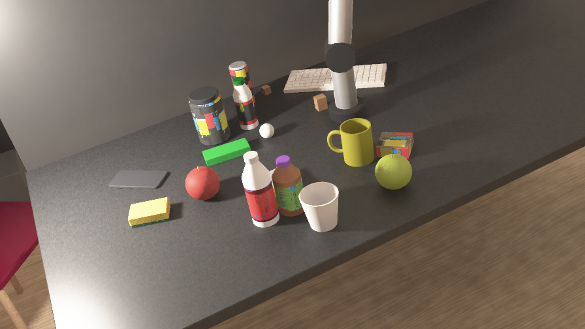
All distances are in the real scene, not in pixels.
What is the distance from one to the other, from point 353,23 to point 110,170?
100.0 cm

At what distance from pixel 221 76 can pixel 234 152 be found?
50.4 cm

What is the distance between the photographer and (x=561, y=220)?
7.607 ft

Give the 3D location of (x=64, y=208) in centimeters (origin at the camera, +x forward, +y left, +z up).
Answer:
(151.1, 57.1, -11.0)

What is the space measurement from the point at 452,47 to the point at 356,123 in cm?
61.5

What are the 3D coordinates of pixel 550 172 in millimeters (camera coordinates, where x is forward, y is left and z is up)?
(2570, -1099, -32)

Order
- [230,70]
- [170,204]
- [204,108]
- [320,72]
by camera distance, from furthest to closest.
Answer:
[320,72] > [230,70] > [204,108] > [170,204]

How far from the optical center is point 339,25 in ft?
4.863

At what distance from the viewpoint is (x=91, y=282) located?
1.263 meters

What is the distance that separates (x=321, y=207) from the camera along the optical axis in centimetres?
121.9

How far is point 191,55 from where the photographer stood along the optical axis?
1.910 meters

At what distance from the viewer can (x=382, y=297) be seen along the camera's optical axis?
84.67 inches

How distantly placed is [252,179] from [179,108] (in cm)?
80.6

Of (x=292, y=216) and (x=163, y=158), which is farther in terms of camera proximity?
(x=163, y=158)

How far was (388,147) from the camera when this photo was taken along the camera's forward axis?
1.439 meters

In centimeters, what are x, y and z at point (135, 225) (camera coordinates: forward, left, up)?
(139.2, 36.2, -14.1)

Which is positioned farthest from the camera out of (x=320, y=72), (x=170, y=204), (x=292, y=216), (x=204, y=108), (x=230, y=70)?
(x=320, y=72)

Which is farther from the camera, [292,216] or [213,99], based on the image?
[213,99]

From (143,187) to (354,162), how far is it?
0.530 metres

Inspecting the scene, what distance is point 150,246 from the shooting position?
1.328 m

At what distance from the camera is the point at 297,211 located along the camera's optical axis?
1.326 m

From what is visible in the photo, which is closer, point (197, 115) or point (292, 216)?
point (292, 216)

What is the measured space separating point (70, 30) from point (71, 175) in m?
0.421
